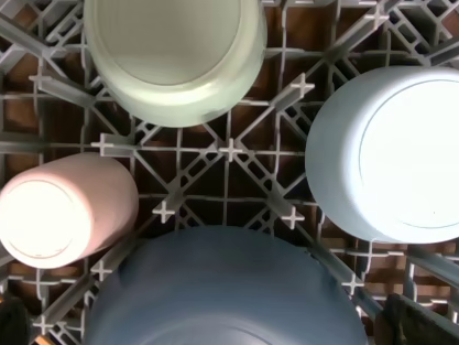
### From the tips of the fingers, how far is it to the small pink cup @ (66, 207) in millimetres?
I'd put it at 126 millimetres.

